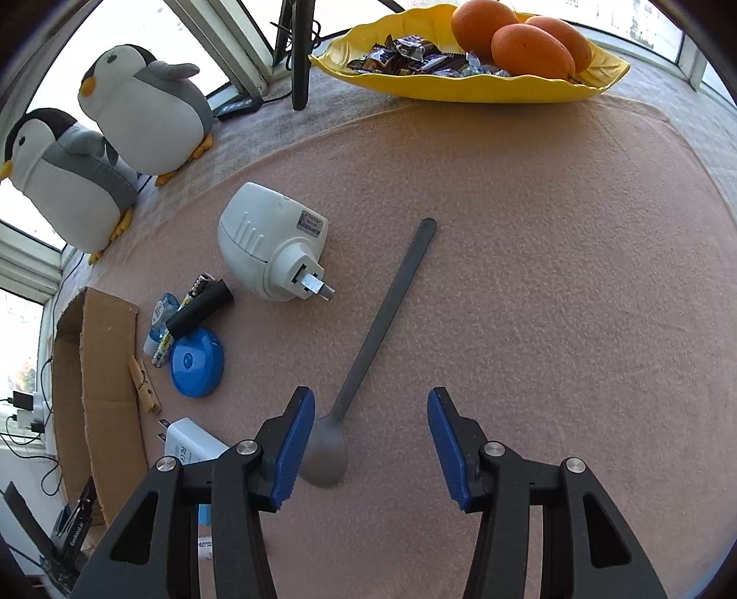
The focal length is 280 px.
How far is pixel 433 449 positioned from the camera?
0.418ft

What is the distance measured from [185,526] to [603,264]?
0.218m

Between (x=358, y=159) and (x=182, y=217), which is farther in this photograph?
(x=182, y=217)

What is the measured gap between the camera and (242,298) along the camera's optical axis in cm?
17.7

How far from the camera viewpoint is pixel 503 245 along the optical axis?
141 mm

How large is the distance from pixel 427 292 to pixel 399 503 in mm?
112

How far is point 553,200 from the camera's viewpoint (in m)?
0.138

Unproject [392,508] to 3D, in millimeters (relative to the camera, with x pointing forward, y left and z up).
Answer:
(124, -12, -98)

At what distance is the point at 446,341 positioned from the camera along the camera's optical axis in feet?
0.453

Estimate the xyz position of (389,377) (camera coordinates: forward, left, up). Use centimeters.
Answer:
(14.2, -1.0, -2.9)

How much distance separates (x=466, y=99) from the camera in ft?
0.469

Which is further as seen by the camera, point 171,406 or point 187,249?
point 187,249

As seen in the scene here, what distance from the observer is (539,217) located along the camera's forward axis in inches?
5.44

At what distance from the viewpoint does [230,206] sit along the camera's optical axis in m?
0.131

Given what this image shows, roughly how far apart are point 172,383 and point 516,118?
0.341 meters

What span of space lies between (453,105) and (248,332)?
0.758 feet

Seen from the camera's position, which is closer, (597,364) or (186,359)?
(597,364)

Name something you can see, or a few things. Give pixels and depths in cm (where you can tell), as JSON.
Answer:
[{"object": "black tripod leg", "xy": [302, 55]}, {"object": "pink cloth", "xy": [529, 276], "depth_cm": 13.4}]
